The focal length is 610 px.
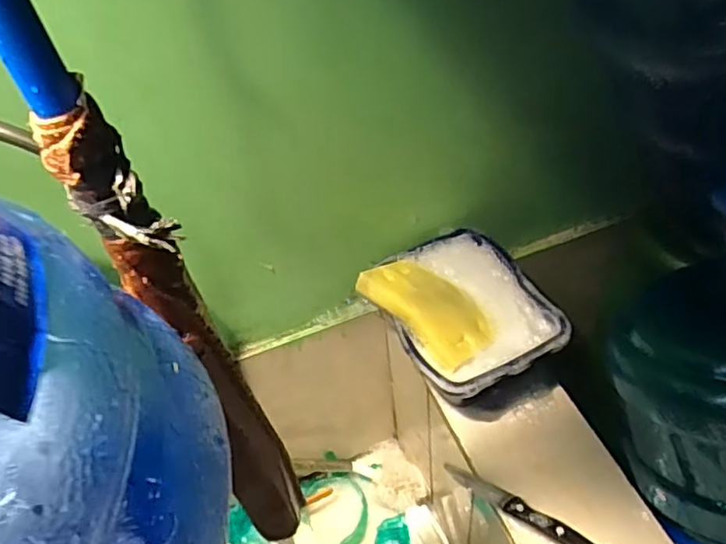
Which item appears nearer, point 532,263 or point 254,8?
point 254,8

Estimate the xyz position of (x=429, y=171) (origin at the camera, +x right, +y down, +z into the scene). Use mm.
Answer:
(76, -115, 701)

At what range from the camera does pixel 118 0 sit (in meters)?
0.449

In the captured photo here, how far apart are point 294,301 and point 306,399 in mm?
371

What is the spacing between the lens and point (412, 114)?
0.656m

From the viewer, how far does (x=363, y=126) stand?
2.144 ft

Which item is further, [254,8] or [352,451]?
[352,451]

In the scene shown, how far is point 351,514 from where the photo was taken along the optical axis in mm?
975

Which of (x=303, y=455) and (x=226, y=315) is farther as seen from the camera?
(x=303, y=455)

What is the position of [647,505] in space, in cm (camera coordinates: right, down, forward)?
(28.0, 23.0, 59.9)

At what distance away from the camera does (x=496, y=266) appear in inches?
28.45

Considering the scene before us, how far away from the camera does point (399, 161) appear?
686 millimetres

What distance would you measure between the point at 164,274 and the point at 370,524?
0.756m

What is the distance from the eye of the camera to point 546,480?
629mm

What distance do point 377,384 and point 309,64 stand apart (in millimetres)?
582

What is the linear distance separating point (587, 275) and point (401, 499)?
44.9 cm

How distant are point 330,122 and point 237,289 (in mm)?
218

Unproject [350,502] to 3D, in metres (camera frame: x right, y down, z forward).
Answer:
(-0.020, 0.373, 0.982)

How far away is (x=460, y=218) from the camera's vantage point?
783 mm

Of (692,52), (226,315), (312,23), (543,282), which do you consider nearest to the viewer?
(692,52)

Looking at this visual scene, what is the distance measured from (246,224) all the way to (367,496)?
21.30 inches

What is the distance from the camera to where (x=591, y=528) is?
586mm

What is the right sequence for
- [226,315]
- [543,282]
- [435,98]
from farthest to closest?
1. [543,282]
2. [226,315]
3. [435,98]
